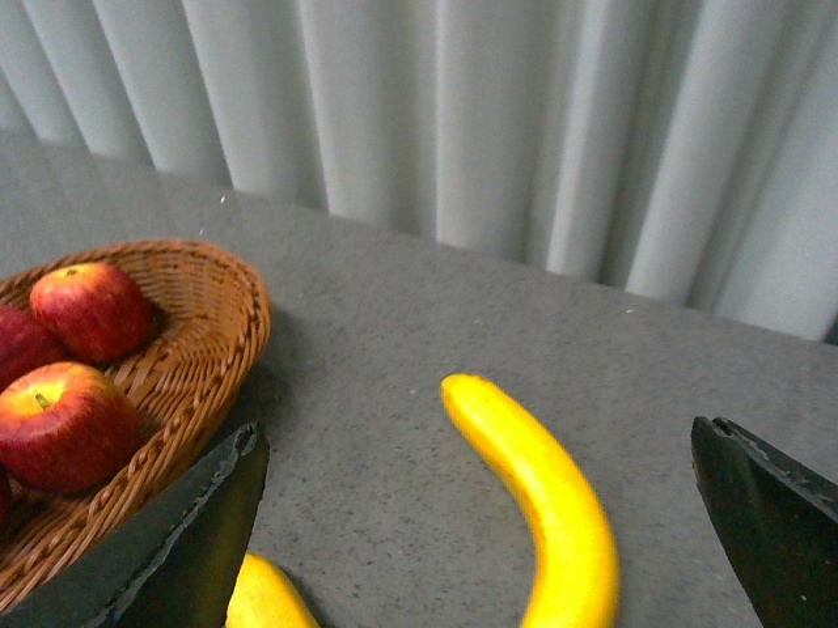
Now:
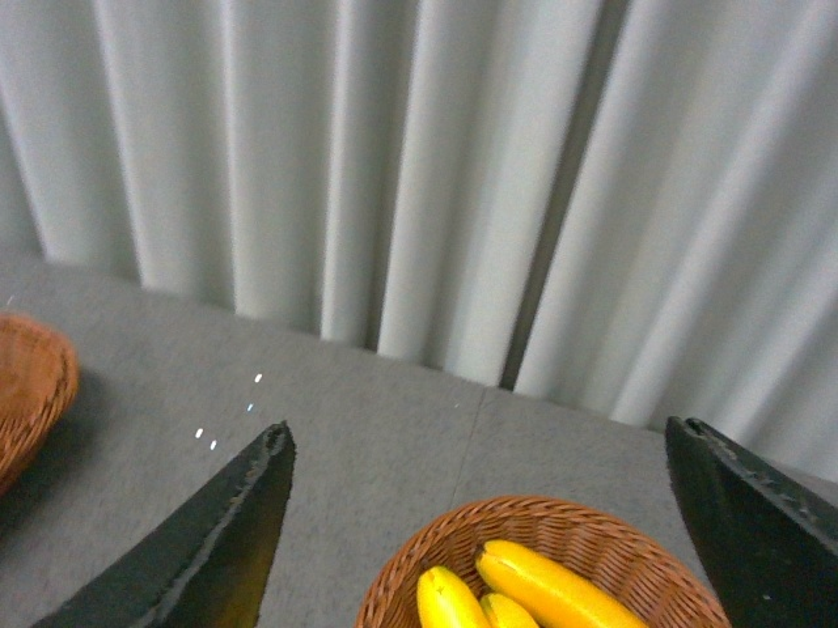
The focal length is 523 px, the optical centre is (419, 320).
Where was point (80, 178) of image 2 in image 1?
[262, 89]
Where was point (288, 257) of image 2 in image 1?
[506, 165]
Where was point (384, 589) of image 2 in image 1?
out of view
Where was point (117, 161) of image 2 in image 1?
[300, 63]
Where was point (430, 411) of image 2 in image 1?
[725, 373]
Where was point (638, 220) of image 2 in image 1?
out of view
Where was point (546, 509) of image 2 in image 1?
out of view
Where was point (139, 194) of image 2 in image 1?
[326, 97]
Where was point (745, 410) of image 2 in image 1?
out of view
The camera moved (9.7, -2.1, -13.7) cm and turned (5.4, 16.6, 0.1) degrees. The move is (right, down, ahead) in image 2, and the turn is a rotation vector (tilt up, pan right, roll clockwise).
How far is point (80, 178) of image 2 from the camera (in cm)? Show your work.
In image 1: (262, 89)
Lens distortion: small
Corrected for the turn = (262, 89) rotated by (-5.4, -16.6, -0.1) degrees = (86, 119)
Disparity in y = 119 - 178 = -59 px
Pixels from centre = 119 - 320 = -201 px
Depth = (focal length * move down - pixels from centre * move ahead) / disparity = (523 * (-2.1) - (-201) * (-13.7)) / (-59) = (-1098.3 - 2753.7) / (-59) = -3852 / (-59) = 65.3 cm
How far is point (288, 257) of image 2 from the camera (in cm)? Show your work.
In image 1: (506, 165)
Lens distortion: small
Corrected for the turn = (506, 165) rotated by (-5.4, -16.6, -0.1) degrees = (353, 218)
Disparity in x = 353 - 288 = 65 px
Pixels from centre = 353 - 419 = -66 px
Depth = (focal length * move right - pixels from centre * move ahead) / disparity = (523 * 9.7 - (-66) * (-13.7)) / 65 = (5073.1 - 904.2) / 65 = 4168.9 / 65 = 64.1 cm
